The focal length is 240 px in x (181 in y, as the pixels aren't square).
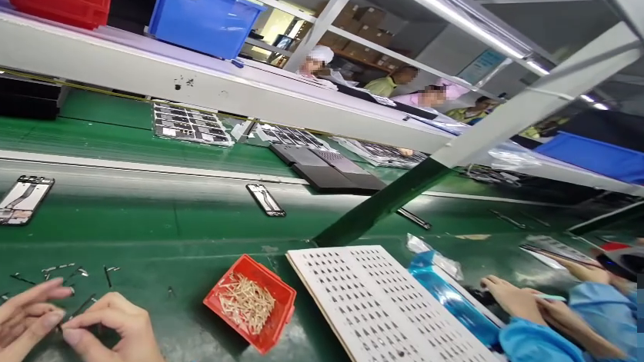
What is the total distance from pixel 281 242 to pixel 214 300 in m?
0.280

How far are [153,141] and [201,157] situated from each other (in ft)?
0.666

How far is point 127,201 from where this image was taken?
19.39 inches

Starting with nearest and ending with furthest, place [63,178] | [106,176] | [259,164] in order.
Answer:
[63,178] < [106,176] < [259,164]

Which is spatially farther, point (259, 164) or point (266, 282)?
point (259, 164)

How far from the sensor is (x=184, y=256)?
48.1cm

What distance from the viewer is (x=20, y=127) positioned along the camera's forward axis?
0.415 m

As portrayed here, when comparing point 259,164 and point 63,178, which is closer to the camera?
point 63,178

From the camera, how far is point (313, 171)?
4.067 ft

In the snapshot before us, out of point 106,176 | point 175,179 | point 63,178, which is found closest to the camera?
point 63,178

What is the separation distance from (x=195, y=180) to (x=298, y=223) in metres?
0.364

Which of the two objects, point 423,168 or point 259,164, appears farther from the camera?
point 259,164

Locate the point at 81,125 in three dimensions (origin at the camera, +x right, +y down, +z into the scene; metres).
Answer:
(-0.802, -0.236, 0.578)

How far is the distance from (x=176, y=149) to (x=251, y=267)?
55.3 centimetres

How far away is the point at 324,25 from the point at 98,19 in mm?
868

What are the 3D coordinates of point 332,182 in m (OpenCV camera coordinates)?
(0.039, 0.010, 1.234)

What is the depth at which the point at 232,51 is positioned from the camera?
44.1cm

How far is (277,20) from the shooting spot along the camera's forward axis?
2554 millimetres

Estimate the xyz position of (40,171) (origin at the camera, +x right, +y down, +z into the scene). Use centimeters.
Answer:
(-66.4, -0.1, 38.3)

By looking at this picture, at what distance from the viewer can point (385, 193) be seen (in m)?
0.677

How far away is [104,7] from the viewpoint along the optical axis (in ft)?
0.533

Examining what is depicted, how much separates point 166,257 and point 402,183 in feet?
1.782

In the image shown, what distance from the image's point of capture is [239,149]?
3.592 ft
